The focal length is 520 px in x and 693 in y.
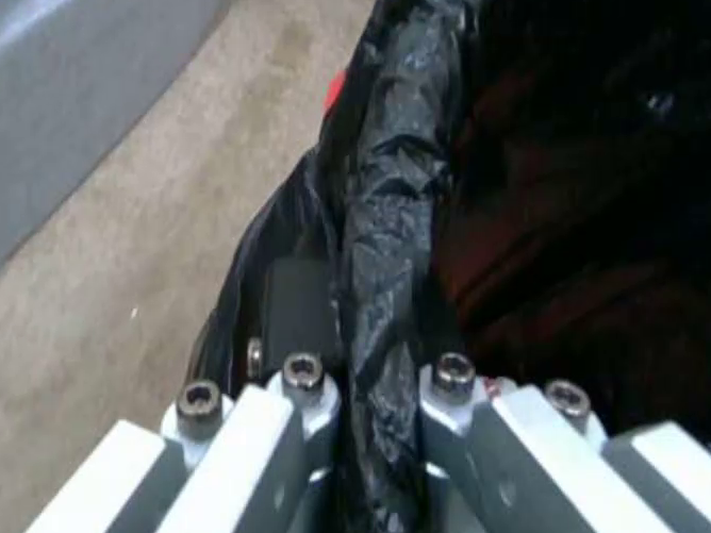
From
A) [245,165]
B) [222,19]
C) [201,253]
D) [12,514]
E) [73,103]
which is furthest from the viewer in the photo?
[222,19]

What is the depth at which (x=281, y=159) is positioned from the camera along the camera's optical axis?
0.61 metres

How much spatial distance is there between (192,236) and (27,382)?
0.19 metres

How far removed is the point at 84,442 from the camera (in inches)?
16.32

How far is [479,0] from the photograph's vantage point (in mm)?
135

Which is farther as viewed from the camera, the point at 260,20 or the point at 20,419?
the point at 260,20

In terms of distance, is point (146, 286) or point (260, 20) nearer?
point (146, 286)

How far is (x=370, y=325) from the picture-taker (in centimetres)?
10.1

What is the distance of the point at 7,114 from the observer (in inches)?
15.22

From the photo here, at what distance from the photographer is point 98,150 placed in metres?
0.53

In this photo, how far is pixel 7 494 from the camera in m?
0.38

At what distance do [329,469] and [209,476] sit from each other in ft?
0.10

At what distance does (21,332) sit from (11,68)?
17.9 centimetres

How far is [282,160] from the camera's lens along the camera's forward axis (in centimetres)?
61.6

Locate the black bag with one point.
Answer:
(393, 184)

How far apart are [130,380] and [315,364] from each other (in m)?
0.41

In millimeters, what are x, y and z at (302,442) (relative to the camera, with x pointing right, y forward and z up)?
(-9, 90, -23)

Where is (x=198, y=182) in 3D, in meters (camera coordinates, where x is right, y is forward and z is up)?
(-0.178, 0.569, 0.071)
